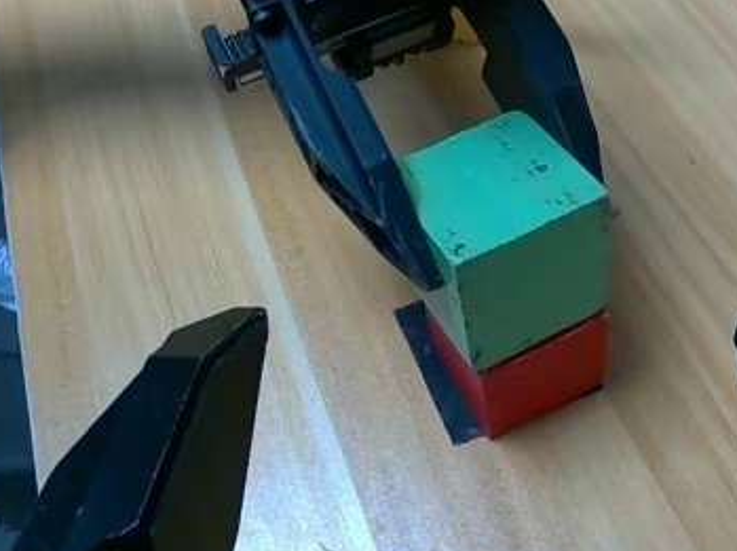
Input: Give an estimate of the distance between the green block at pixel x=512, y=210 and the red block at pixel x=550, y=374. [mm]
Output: 61
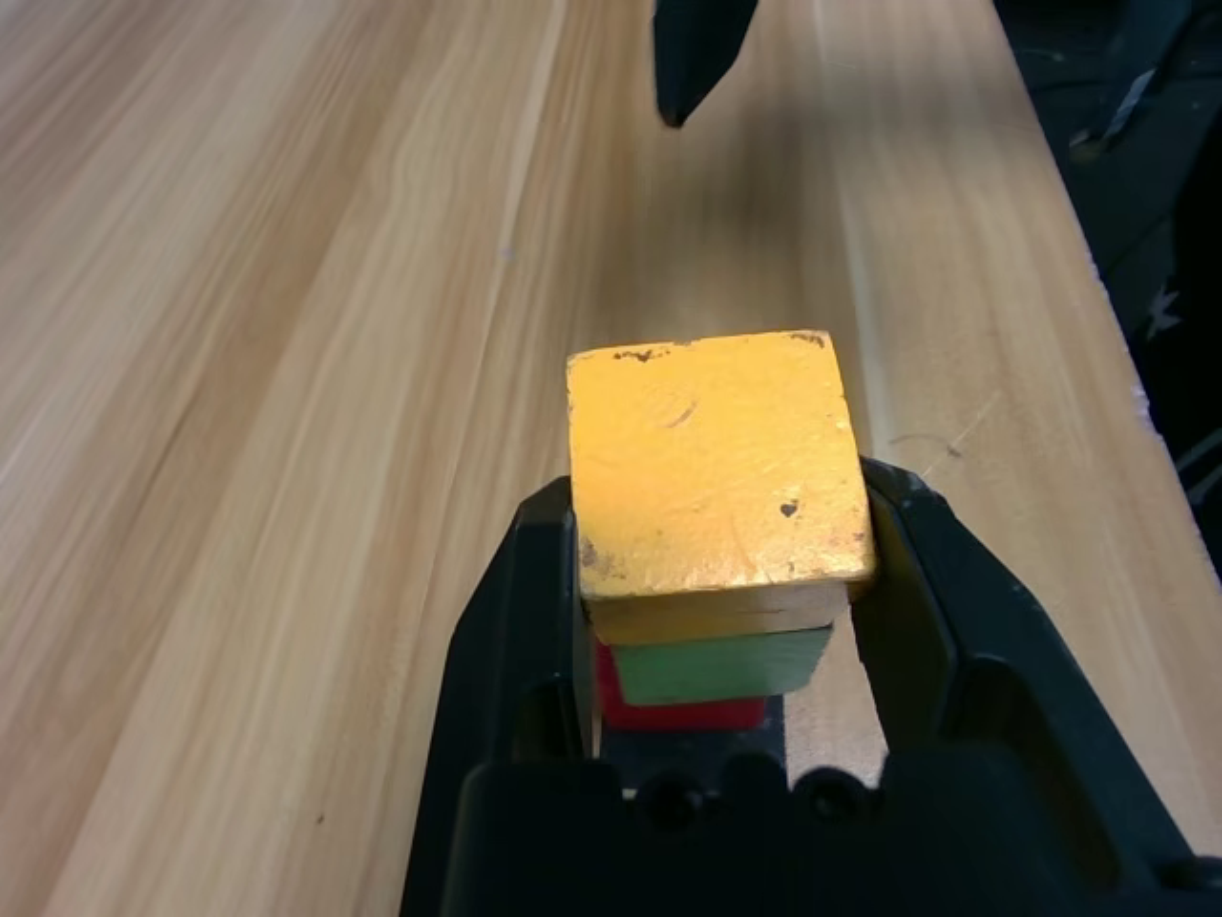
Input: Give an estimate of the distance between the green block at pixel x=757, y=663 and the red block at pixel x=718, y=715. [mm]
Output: 65
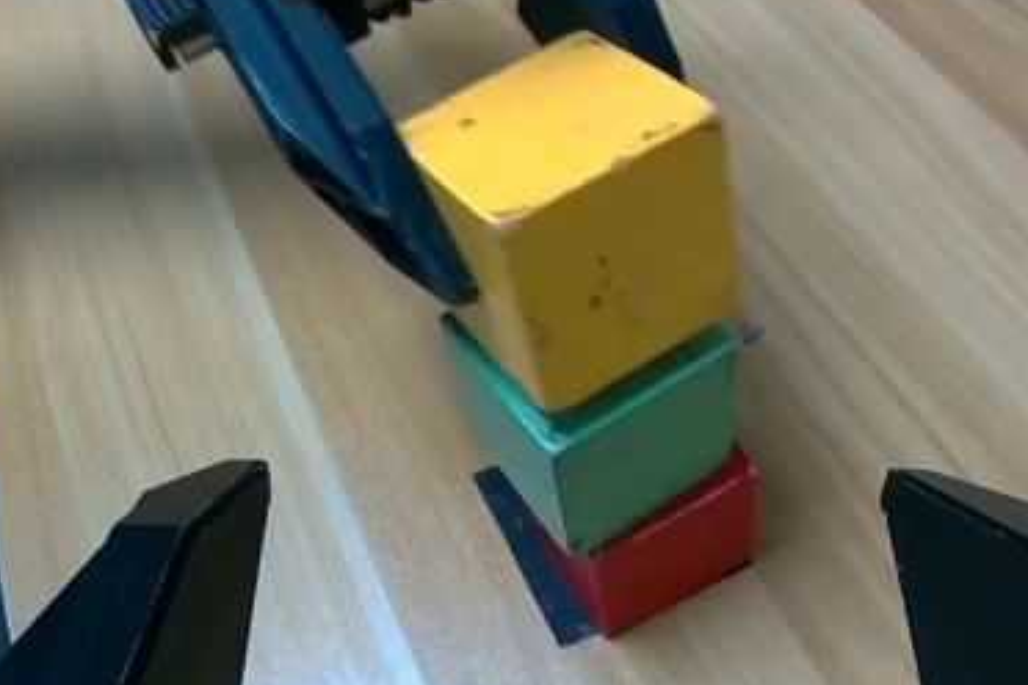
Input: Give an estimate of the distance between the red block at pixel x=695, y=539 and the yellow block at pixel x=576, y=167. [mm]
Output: 98
